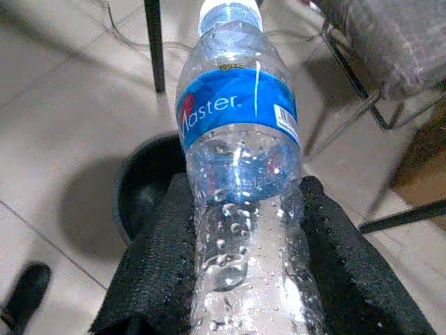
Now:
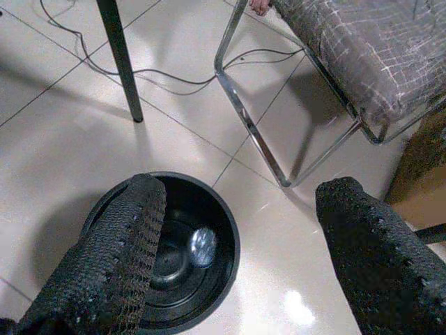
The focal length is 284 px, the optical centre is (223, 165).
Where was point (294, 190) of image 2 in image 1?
[304, 167]
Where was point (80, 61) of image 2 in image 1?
[105, 29]
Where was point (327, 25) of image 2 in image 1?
[355, 2]
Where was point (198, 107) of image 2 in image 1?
hidden
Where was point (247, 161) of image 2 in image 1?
hidden
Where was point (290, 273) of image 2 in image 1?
hidden
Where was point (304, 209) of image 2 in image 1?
hidden
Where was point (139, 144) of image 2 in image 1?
[159, 114]
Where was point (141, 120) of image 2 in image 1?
[163, 90]
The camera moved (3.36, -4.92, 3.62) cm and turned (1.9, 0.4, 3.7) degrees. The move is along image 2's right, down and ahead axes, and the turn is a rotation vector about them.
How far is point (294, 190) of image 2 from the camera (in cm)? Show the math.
In image 1: (304, 167)
Lens distortion: small
Corrected for the turn = (304, 167) rotated by (-1.9, -0.4, -3.7) degrees = (302, 171)
Shift in y = 171 − 190 = -19 px
Pixels from centre = 171 − 165 = 6 px
Depth = (focal length × move down − pixels from centre × move ahead) ÷ shift = (284 × (-4.92) − 6 × 3.62) ÷ (-19) = (-1397.28 − 21.72) ÷ (-19) = -1419 ÷ (-19) = 74.7 cm
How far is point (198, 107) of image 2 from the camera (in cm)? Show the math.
In image 1: hidden, so can't triangulate
Depth ≈ 80.6 cm
